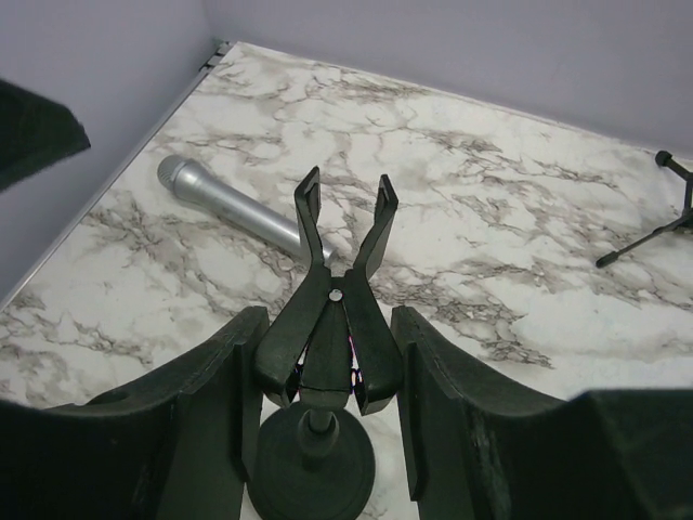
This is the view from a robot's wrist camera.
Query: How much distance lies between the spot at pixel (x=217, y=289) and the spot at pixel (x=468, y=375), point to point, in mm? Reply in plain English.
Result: The direct distance between the spot at pixel (x=217, y=289) and the spot at pixel (x=468, y=375) works out to 410 mm.
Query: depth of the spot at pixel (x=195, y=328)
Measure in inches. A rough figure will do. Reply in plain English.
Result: Along the camera's viewing axis, the spot at pixel (x=195, y=328) is 17 in out.
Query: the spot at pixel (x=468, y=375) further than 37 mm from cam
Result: yes
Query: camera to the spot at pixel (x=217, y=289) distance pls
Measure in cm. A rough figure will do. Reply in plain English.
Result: The z-distance from the camera to the spot at pixel (x=217, y=289) is 46 cm.
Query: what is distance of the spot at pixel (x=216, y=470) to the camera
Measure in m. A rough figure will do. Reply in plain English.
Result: Along the camera's viewing axis, the spot at pixel (x=216, y=470) is 0.08 m out.
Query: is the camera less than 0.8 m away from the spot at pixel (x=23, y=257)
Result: yes
